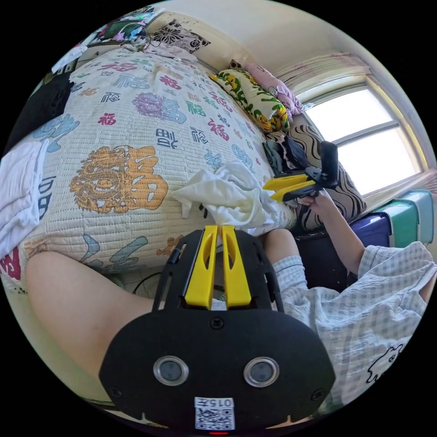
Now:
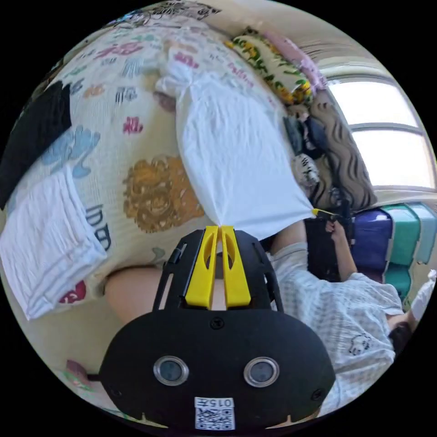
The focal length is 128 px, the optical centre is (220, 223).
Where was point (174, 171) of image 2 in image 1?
[132, 160]
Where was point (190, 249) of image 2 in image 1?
on the gripper
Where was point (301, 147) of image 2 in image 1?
[281, 167]
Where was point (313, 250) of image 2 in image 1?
[309, 272]
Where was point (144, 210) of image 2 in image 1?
[88, 187]
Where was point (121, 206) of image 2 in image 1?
[70, 180]
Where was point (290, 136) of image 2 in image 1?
[270, 158]
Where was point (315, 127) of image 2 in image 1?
[294, 146]
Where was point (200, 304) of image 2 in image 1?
on the gripper
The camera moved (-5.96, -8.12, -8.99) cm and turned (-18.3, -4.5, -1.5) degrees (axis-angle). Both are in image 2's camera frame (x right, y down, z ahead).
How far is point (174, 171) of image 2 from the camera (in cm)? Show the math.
Same point in image 1: (132, 160)
Lens distortion: too large to triangulate
Estimated depth ≈ 25.6 cm
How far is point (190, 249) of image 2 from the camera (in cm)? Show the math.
Same point in image 1: it moves with the camera, so can't triangulate
Estimated depth ≈ 9.2 cm
